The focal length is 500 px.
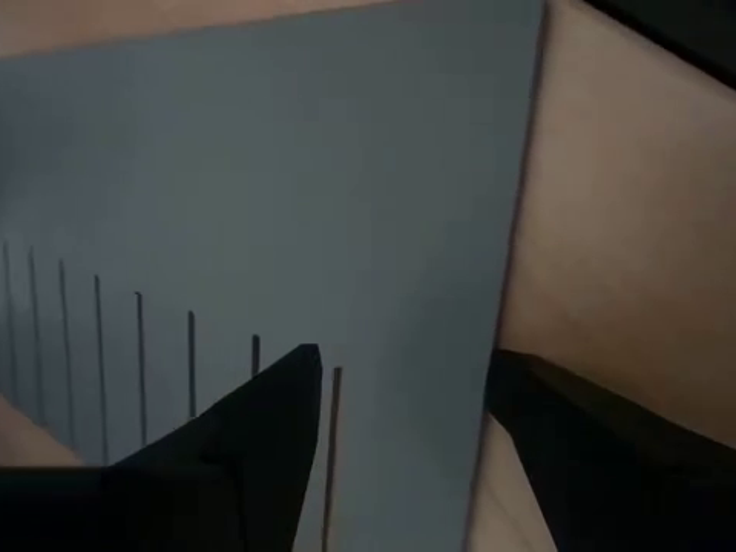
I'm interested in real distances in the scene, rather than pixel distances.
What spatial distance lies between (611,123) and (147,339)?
0.167 metres

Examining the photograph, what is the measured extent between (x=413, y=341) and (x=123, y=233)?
0.127 meters

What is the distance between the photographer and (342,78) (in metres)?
0.116

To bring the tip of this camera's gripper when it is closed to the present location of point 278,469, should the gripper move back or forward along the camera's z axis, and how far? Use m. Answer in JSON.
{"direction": "back", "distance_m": 0.037}

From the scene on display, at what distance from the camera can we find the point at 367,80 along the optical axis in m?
0.111

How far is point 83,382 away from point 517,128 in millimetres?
216

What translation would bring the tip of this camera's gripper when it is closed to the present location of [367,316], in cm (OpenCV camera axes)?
(-1.2, -1.0, 1.1)

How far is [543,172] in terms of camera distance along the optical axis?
0.089 m

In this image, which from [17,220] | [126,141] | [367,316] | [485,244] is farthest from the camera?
[17,220]

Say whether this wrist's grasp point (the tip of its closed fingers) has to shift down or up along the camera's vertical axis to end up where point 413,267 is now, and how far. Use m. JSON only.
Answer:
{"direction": "up", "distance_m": 0.022}

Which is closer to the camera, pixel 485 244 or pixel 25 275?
pixel 485 244

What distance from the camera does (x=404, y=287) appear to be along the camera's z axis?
0.368 ft

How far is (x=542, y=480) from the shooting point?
0.090 meters

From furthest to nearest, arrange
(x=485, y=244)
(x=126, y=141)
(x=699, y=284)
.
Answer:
(x=126, y=141), (x=485, y=244), (x=699, y=284)

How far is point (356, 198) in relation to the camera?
0.385 feet

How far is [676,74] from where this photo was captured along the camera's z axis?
0.073m

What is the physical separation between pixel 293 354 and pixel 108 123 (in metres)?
0.136

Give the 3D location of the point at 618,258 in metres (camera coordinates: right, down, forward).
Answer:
(0.041, -0.003, 0.081)

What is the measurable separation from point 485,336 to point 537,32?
0.057m

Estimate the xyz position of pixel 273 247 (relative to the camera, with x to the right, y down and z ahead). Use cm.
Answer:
(-2.6, -0.8, 13.7)

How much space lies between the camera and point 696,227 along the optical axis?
0.240ft

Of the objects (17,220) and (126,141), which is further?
(17,220)

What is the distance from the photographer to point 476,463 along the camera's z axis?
0.350 feet

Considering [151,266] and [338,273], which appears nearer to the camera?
[338,273]

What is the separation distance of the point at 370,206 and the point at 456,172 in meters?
0.023

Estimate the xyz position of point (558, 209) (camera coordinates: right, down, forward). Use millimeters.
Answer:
(34, -12, 88)

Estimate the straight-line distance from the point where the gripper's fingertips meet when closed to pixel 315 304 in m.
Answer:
0.036
